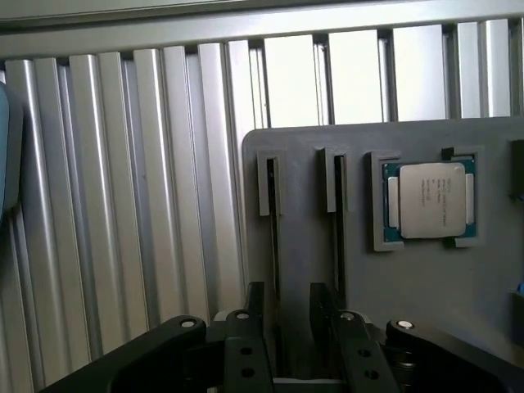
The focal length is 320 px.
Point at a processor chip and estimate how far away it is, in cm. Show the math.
Pixel: (431, 188)
Endpoints: (431, 163), (433, 238)
Size in pixels = √((433 − 431)² + (238 − 163)²) = 75 px
Physical size ≈ 4.2 cm
Distance = focal length × physical size ÷ size in pixels = 320 × 4.2 ÷ 75 = 17.9 cm
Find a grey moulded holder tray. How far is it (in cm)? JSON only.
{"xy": [313, 191], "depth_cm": 19.5}
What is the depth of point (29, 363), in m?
0.213
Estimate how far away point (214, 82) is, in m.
0.203
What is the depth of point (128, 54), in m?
0.205
